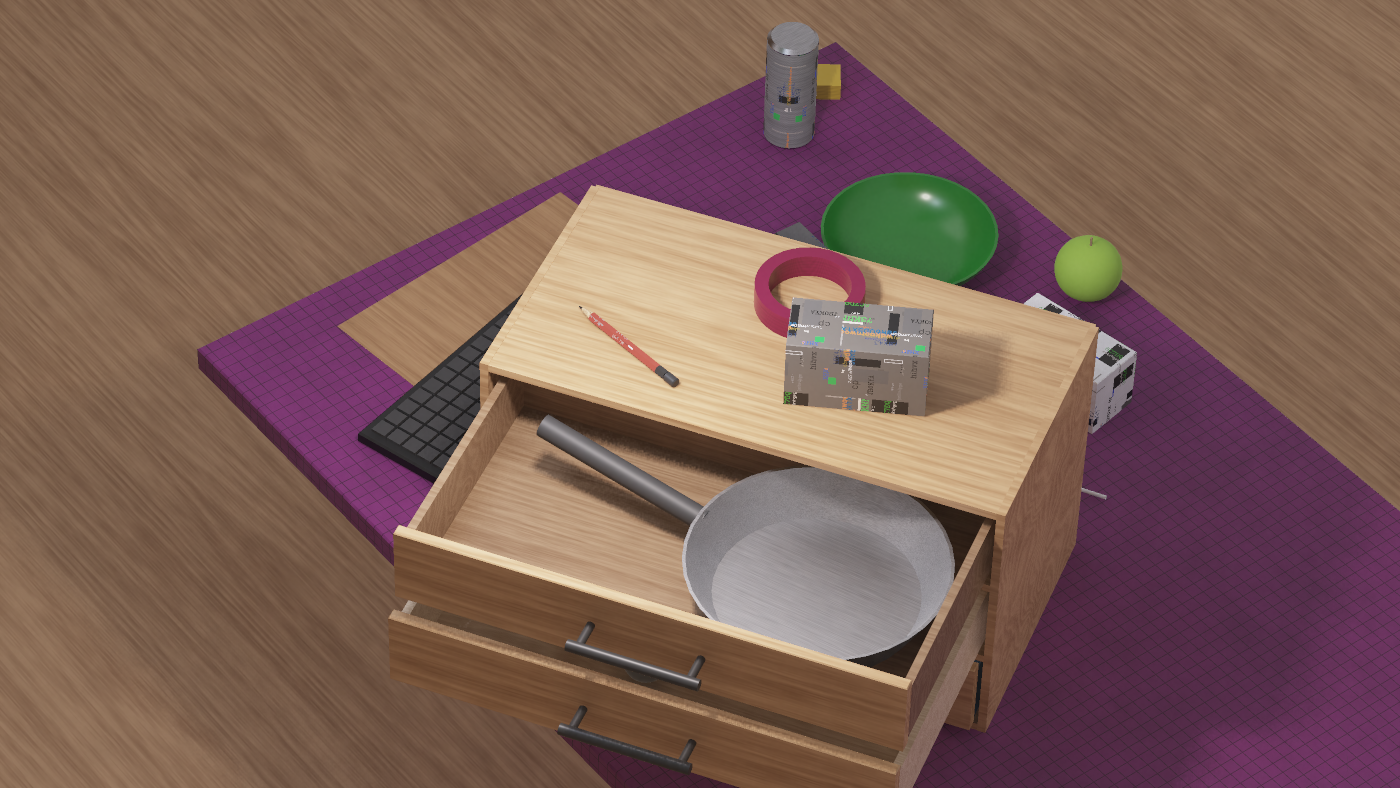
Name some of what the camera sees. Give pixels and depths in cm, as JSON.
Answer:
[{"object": "box", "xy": [858, 356], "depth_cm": 421.1}]

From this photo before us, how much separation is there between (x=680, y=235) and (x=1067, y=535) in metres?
0.46

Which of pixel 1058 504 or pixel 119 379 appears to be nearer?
pixel 1058 504

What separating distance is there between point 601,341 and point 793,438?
21.1cm

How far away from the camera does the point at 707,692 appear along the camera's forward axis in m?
4.25

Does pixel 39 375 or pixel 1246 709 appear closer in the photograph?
pixel 1246 709

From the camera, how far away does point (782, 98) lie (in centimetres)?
489.2

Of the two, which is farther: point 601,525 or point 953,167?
point 953,167

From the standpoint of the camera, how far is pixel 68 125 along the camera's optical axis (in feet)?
19.39

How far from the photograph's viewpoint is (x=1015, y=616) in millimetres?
4344

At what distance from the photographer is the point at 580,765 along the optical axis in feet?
16.95

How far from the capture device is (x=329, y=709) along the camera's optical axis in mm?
5216

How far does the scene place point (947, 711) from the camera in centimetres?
423.6

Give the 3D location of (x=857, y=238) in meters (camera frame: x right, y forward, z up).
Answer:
(0.160, 4.832, 0.158)

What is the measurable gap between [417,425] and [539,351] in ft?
1.12

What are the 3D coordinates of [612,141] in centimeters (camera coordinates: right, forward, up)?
(-10.9, 591.0, 31.3)

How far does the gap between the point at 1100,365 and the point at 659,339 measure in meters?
0.52

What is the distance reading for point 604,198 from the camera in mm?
4456
